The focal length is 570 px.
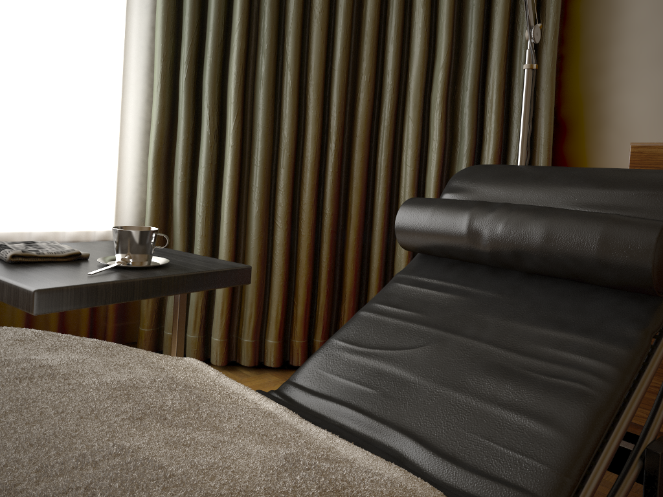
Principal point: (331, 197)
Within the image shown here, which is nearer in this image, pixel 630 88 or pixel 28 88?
pixel 28 88

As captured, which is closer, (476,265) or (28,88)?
(476,265)

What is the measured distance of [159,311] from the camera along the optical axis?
2208mm

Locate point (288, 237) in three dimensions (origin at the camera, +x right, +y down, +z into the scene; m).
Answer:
(-0.16, 0.15, 2.13)

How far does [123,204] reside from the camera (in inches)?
85.2

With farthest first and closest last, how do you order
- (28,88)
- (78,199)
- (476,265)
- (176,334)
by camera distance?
1. (78,199)
2. (28,88)
3. (176,334)
4. (476,265)

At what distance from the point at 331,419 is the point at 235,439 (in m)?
0.47

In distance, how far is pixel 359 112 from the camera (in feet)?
7.09

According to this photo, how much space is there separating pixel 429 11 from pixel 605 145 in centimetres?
83

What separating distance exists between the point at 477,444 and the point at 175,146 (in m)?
1.69

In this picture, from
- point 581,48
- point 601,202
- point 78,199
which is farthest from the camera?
point 581,48

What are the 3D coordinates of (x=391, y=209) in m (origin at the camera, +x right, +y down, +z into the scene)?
(0.24, 0.05, 2.25)

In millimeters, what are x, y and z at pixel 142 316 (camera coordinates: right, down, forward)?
(-722, 454, 2181)

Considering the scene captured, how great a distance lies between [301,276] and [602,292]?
49.5 inches

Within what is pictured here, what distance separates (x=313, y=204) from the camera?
84.3 inches

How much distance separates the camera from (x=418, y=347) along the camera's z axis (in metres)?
1.09

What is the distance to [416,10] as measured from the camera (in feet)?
7.01

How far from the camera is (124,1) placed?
2.14 metres

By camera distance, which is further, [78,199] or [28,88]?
[78,199]

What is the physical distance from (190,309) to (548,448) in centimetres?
157

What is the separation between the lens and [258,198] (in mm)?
2104

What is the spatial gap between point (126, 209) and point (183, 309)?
0.80 meters

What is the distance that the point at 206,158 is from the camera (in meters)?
2.11
